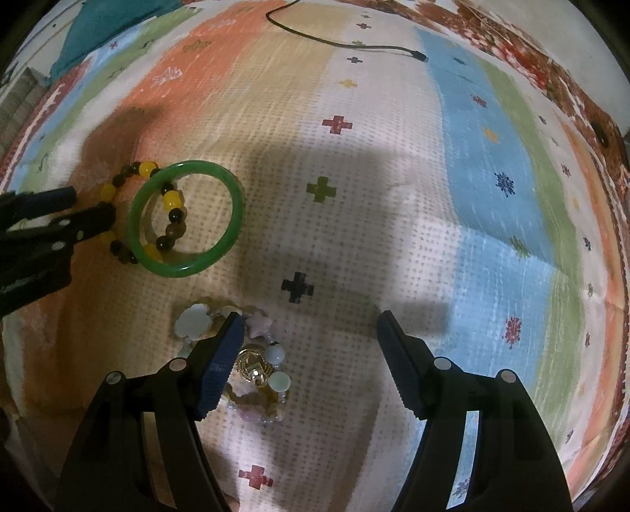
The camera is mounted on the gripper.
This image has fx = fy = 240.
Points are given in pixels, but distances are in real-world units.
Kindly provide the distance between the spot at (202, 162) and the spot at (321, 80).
120 mm
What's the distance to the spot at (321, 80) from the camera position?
162 mm
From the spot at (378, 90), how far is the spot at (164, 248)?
199 mm
